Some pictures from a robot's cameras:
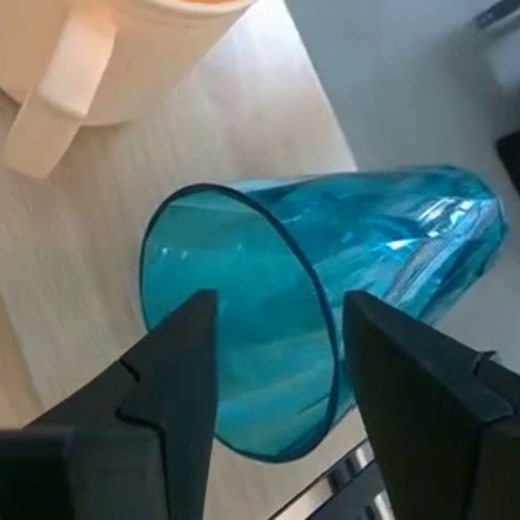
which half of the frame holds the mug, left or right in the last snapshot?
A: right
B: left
B
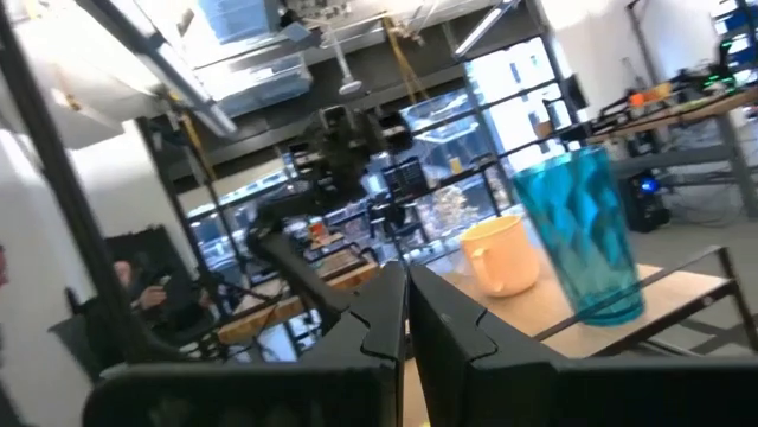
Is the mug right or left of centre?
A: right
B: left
A
